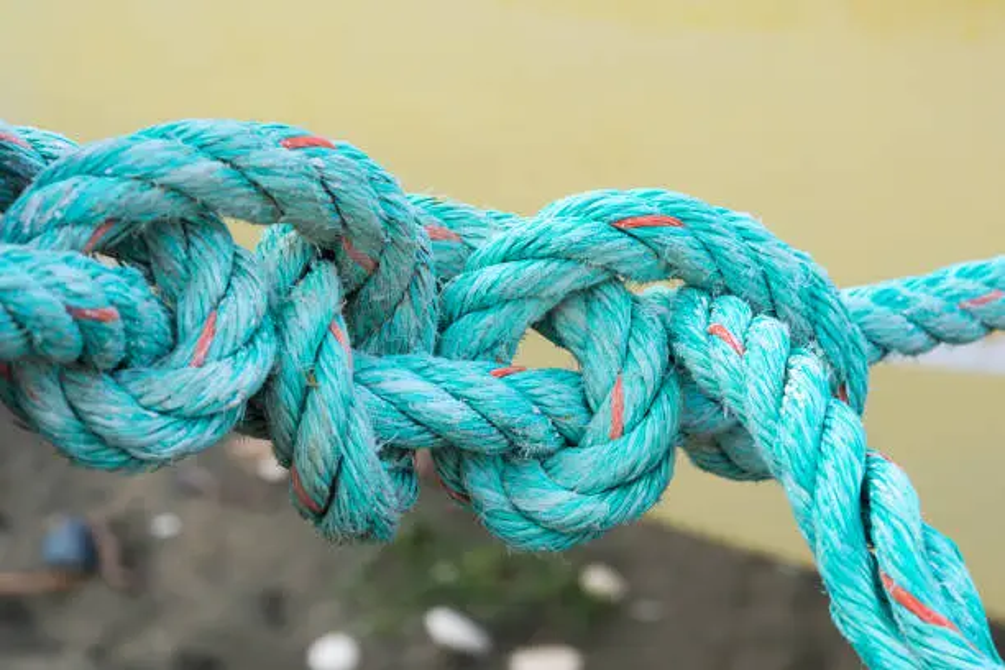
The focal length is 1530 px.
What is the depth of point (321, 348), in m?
0.56
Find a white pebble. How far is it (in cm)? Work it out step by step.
Position in the image: (455, 631)
Edge pixels: (424, 616), (491, 647)
Span in pixels = sqrt((491 - 424)^2 + (647 - 616)^2) = 74 px
Actual span: about 5.0 cm
Distance = focal length * actual span / span in pixels = 1530 * 5.0 / 74 = 103.4 cm
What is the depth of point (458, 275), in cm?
58.9
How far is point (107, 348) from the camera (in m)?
0.53
